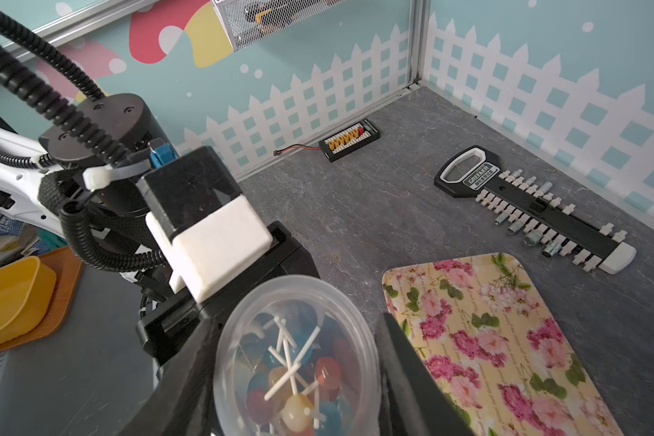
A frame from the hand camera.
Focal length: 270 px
Compared with the jaws, the candies at x=327, y=372 are off to the right.
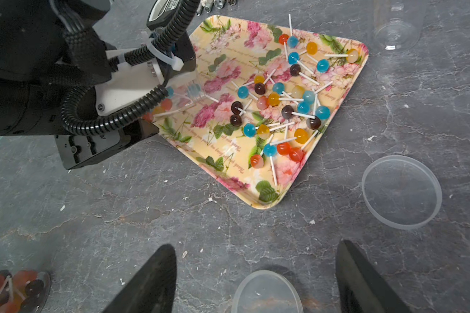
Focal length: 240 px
Compared with the jaws, the flowered tray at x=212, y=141 is off to the left.
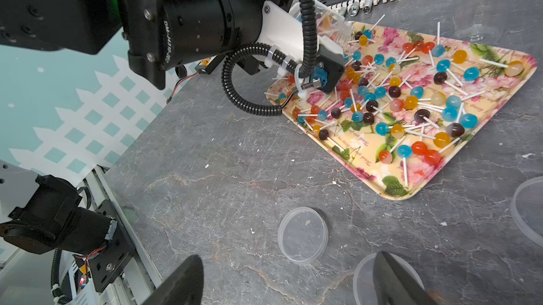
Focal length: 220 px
Compared with the jaws, the floral tray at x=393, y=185 is off to the right.
